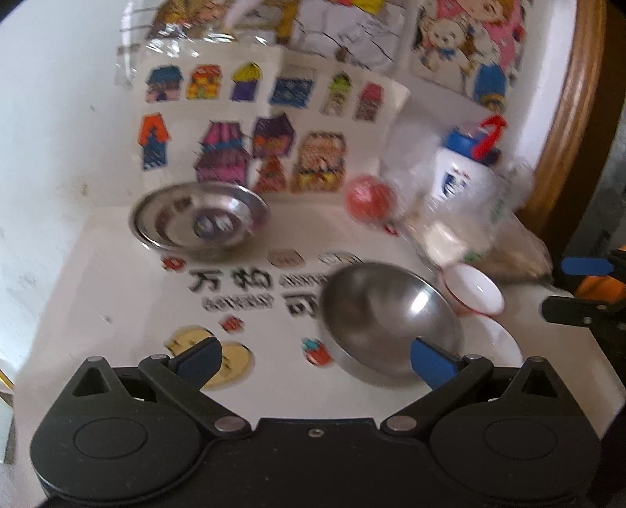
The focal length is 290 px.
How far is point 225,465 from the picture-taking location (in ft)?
0.150

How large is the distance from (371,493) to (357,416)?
181mm

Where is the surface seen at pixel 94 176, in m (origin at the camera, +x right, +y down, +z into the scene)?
(-0.317, -0.133, 0.312)

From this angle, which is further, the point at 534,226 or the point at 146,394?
the point at 534,226

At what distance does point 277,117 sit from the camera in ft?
1.159

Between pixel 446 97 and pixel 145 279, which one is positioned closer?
pixel 145 279

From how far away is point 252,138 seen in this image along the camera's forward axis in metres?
0.359

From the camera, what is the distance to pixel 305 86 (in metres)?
0.336

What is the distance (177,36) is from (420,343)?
1.305 ft

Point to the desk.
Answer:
(117, 305)

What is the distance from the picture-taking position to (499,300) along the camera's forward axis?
301 mm

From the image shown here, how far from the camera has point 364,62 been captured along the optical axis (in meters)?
0.329

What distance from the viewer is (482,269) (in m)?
0.363

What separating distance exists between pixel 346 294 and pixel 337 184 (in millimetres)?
251

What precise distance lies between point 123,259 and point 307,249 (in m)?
0.222

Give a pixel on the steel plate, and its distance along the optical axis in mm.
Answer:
(200, 221), 343 mm

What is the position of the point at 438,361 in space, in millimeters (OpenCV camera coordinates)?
(49, 37, 107)

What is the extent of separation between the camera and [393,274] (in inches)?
10.47

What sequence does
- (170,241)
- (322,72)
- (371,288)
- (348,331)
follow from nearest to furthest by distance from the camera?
(348,331) → (371,288) → (170,241) → (322,72)
